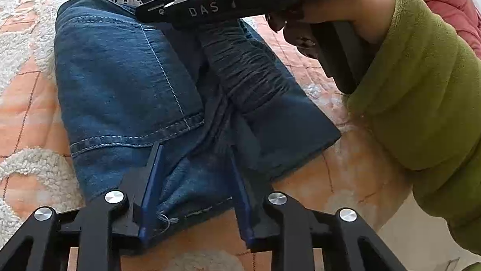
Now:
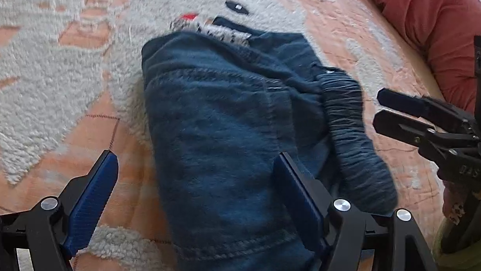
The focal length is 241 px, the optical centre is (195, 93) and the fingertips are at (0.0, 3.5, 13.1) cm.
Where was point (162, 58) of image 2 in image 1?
[66, 13]
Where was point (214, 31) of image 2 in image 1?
out of view
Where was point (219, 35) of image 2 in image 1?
out of view
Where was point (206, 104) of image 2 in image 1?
[92, 37]
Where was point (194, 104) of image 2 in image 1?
[84, 38]
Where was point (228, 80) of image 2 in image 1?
[112, 22]
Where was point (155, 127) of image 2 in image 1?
[56, 61]
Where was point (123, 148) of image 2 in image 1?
[42, 89]
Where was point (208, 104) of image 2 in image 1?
[94, 36]
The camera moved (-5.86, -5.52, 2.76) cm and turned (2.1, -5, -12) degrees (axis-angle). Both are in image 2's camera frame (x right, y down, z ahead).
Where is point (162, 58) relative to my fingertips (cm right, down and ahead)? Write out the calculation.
Match in image 1: (66, 13)
Lens distortion: too large to triangulate
Depth: about 15.1 cm
Right of the camera = (x - centre x) * depth / focal length = (162 - 195) * 15.1 / 241 = -2.1 cm
Down from the camera = (y - centre y) * depth / focal length = (58 - 93) * 15.1 / 241 = -2.2 cm
From the fingertips = (right, down, depth) - fingertips = (-2.1, -2.2, 15.1) - (0.0, 3.5, 13.1) = (-2.1, -5.7, 2.0) cm
Is that point where the fingertips would close? no
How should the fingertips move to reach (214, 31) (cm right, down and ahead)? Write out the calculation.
Match in image 1: out of view, so can't triangulate
Depth: about 18.0 cm
Right of the camera: about 1.4 cm
Down from the camera: about -4.8 cm
From the fingertips = (right, down, depth) - fingertips = (1.4, -4.8, 18.0) - (0.0, 3.5, 13.1) = (1.4, -8.3, 4.9) cm
Is that point where the fingertips would close? no
